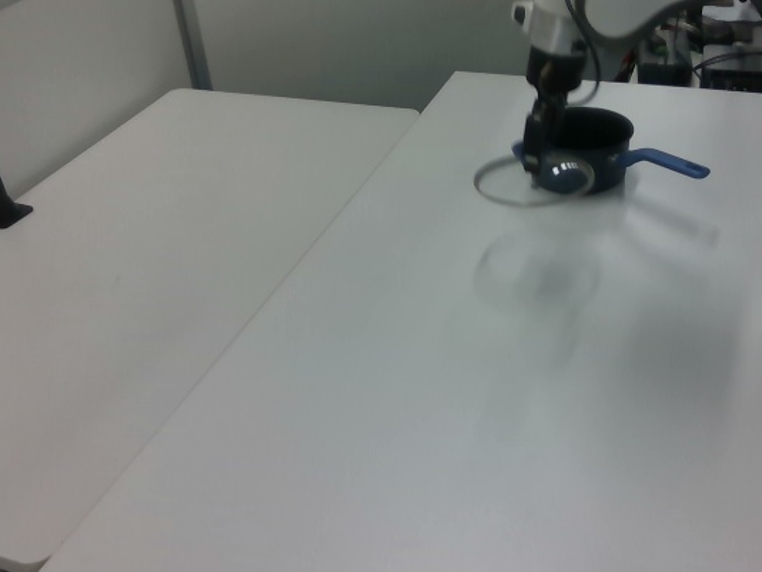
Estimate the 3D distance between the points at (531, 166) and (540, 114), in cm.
9.2
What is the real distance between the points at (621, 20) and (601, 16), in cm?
2.2
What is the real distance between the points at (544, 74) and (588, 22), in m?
0.159
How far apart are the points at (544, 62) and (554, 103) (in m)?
0.066
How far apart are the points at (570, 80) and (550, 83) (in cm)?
2.6
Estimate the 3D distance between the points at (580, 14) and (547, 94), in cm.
16.8
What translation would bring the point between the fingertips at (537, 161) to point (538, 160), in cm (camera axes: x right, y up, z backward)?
-0.4, -0.5, 3.9
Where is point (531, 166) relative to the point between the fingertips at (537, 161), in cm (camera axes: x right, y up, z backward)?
-1.3, -1.2, 3.6
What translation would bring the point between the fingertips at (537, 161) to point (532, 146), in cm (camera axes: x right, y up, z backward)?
-1.7, 0.9, 7.4
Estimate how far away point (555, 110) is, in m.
1.166
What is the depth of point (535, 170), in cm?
121.5
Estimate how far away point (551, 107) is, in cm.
115.4
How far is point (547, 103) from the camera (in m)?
1.144
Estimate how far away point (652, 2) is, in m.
0.930
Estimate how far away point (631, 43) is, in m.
0.974
